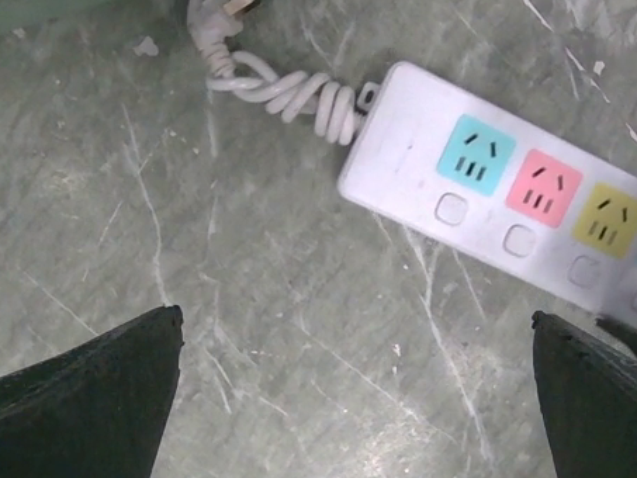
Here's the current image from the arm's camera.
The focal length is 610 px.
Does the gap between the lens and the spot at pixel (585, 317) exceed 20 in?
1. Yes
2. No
2. No
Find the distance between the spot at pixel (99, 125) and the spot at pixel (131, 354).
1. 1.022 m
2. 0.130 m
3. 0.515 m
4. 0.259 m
4. 0.259 m
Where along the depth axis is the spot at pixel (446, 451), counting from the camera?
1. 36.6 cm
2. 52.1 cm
1. 36.6 cm
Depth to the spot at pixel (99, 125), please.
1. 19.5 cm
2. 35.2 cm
2. 35.2 cm
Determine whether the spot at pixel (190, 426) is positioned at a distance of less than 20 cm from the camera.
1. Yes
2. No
2. No
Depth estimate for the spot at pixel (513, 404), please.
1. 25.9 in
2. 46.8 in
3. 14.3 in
3. 14.3 in
